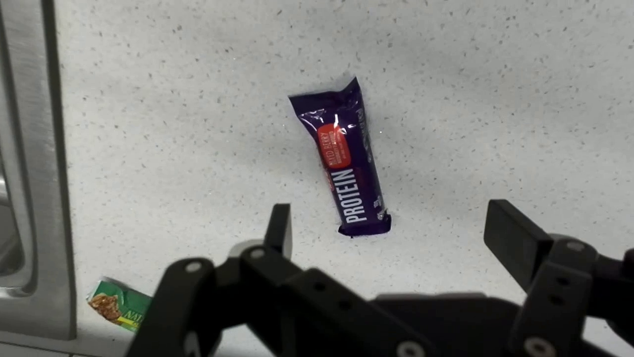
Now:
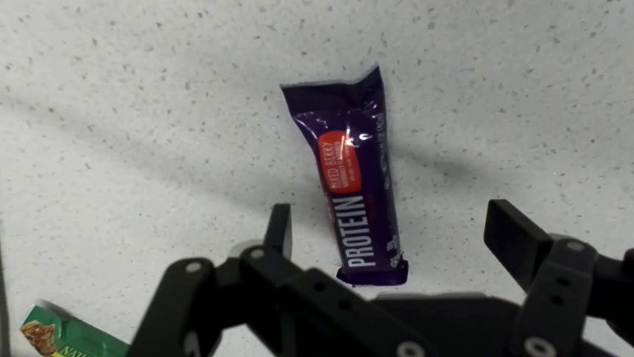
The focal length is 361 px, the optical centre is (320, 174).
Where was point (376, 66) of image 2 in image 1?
[354, 76]
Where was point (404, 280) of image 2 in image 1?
[389, 229]
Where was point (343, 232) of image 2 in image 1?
[340, 197]
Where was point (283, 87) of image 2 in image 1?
[290, 97]
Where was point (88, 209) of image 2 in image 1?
[143, 199]
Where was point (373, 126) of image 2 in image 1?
[356, 118]
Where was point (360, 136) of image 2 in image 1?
[348, 126]
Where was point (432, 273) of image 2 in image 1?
[410, 223]
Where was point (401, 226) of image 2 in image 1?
[383, 189]
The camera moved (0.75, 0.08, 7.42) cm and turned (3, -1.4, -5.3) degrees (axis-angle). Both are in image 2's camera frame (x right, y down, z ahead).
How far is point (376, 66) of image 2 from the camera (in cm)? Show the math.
Match in image 1: (354, 76)
Lens distortion: small
Without the rotation = (354, 76) rotated by (-3, 1.4, 5.3) degrees = (370, 100)
Disparity in y = 100 − 66 = 34 px
Pixels from centre = 100 − 174 = -74 px
Depth = (focal length × move down − pixels from centre × move ahead) / disparity = (361 × 0.08 − (-74) × 7.42) / 34 = (28.88 − (-549.08)) / 34 = 577.96 / 34 = 17.0 cm
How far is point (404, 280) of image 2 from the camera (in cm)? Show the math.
Match in image 1: (389, 229)
Lens distortion: small
Without the rotation = (389, 229) rotated by (-3, 1.4, 5.3) degrees = (393, 255)
Disparity in y = 255 − 280 = -25 px
Pixels from centre = 255 − 174 = 81 px
Depth = (focal length × move down − pixels from centre × move ahead) / disparity = (361 × 0.08 − 81 × 7.42) / (-25) = (28.88 − 601.02) / (-25) = -572.14 / (-25) = 22.9 cm
